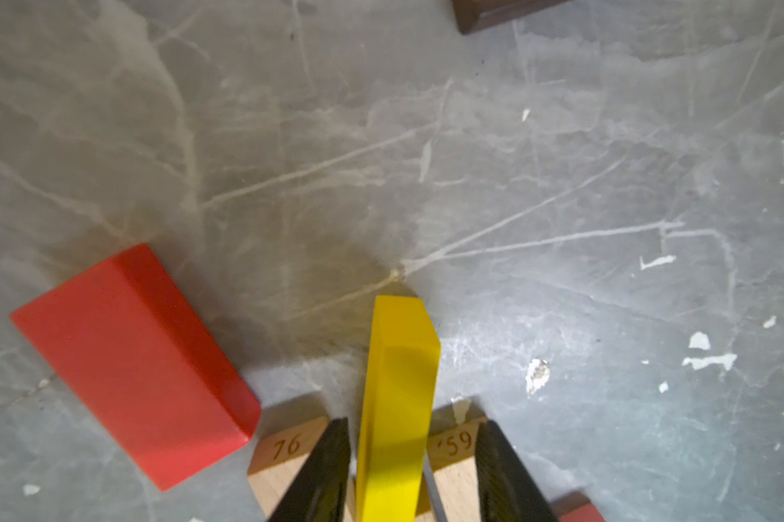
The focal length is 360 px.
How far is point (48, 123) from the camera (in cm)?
9.1
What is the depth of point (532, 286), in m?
0.121
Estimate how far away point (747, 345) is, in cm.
14.0
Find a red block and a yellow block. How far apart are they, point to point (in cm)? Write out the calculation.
Red block: at (116, 330), depth ≈ 9.1 cm
Yellow block: at (385, 477), depth ≈ 9.4 cm
Gap across the image ≈ 7.8 cm
Depth gap = 9.4 - 9.1 = 0.3 cm
Total distance = sqrt(gap across the image^2 + depth gap^2) = sqrt(7.8^2 + 0.3^2) = 7.8 cm
